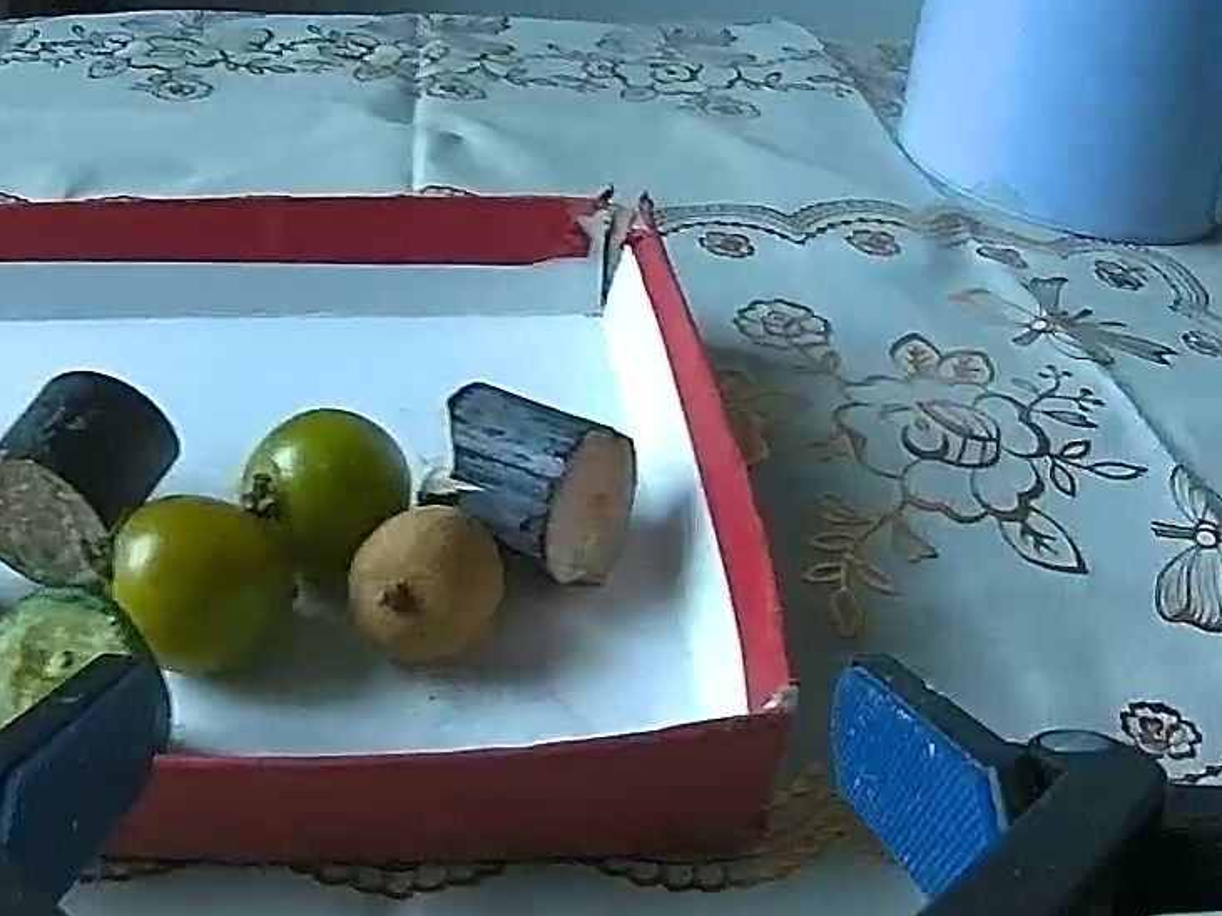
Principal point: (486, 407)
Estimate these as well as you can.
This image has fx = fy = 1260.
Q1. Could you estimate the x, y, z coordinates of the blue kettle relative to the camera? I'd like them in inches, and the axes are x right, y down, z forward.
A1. (8.8, -4.5, 16.6)

